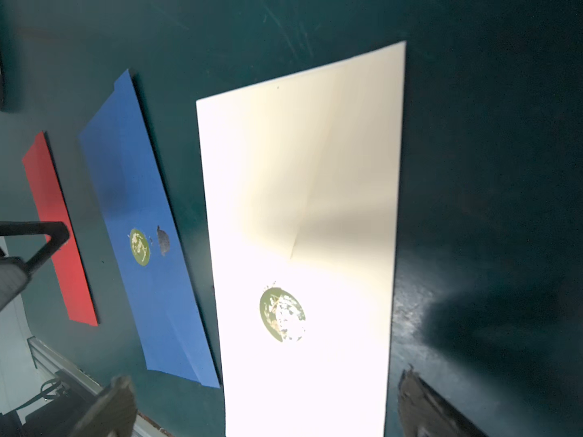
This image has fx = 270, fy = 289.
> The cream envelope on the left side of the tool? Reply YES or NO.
NO
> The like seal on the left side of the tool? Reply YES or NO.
NO
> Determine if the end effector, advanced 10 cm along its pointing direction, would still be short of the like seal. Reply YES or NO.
NO
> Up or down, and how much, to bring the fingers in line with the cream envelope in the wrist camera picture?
5.0 cm up
